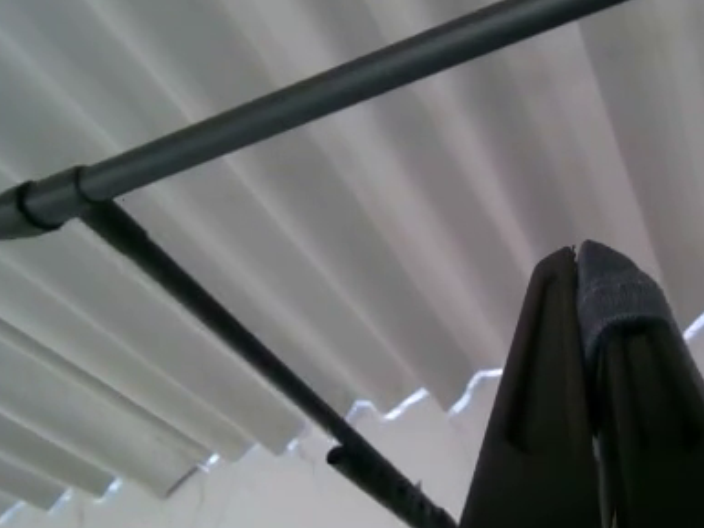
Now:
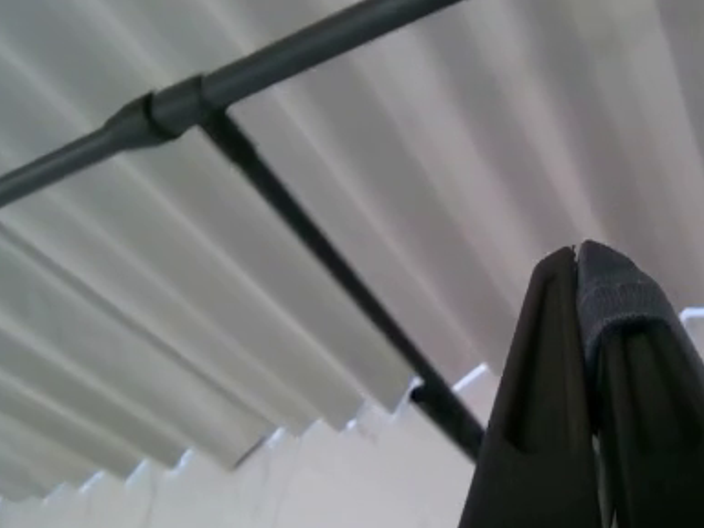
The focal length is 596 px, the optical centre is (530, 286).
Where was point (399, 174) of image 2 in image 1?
[331, 204]
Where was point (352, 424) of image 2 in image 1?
[291, 448]
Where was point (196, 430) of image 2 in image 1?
[126, 460]
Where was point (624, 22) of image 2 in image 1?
[553, 61]
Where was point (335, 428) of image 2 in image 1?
[273, 453]
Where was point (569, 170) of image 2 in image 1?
[503, 202]
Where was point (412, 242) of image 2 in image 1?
[346, 270]
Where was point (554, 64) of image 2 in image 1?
[485, 100]
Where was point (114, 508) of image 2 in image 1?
out of view
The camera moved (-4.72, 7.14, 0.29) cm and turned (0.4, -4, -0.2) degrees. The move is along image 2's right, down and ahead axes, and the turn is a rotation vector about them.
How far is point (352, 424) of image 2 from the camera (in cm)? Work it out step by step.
Match in image 1: (291, 448)
Lens distortion: small
With the camera's turn undone = (291, 448) rotated by (-0.4, 4, 0.2) degrees = (337, 448)
Parallax in y = 448 − 424 = 24 px
Pixels from centre = 448 − 286 = 162 px
Depth = (focal length × move down − pixels from centre × move ahead) / parallax = (596 × 7.14 − 162 × 0.29) / 24 = (4255.44 − 46.98) / 24 = 4208.46 / 24 = 175.4 cm
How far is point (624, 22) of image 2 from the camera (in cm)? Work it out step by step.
Match in image 1: (553, 61)
Lens distortion: small
With the camera's turn undone = (553, 61) rotated by (-0.4, 4, 0.2) degrees = (596, 65)
Parallax in y = 65 − 22 = 43 px
Pixels from centre = 65 − 286 = -221 px
Depth = (focal length × move down − pixels from centre × move ahead) / parallax = (596 × 7.14 − (-221) × 0.29) / 43 = (4255.44 − (-64.09)) / 43 = 4319.53 / 43 = 100.5 cm
